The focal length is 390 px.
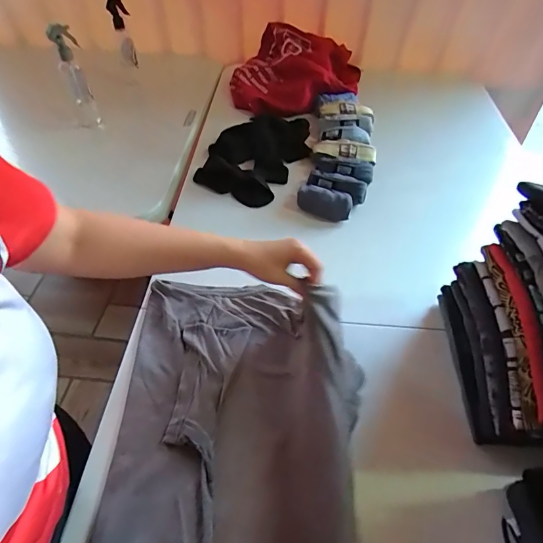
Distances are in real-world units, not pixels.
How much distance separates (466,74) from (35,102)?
1326 mm

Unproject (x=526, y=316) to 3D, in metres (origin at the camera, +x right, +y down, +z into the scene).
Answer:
(0.278, 0.049, 0.427)

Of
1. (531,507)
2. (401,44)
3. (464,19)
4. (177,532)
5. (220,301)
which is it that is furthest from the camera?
(401,44)

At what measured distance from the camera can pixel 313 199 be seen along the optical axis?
0.738m

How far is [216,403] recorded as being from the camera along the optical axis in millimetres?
507

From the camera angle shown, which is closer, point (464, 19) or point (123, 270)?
point (123, 270)

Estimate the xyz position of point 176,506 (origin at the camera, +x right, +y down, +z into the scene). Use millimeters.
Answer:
(-104, 257, 429)

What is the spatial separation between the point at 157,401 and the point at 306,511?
0.227m

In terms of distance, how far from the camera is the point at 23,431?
0.708ft

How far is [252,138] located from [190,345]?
21.46 inches

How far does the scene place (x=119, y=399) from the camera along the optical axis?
1.729 feet

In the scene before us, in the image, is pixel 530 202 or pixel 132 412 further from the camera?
pixel 132 412

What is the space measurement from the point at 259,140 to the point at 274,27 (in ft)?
1.293

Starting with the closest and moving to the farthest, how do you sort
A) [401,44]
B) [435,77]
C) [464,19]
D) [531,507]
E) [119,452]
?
[531,507]
[119,452]
[464,19]
[401,44]
[435,77]

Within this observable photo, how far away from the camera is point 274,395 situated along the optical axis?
1.683ft

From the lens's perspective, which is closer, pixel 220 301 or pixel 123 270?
pixel 123 270

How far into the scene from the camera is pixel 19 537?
0.245 m

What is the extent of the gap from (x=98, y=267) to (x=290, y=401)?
0.942ft

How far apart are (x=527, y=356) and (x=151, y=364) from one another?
453 mm

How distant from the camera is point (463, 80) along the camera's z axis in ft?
3.422

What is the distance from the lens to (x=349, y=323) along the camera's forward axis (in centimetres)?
59.9

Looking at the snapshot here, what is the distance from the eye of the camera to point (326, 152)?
833mm

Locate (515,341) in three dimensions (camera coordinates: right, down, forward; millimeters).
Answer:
(272, 79, 437)
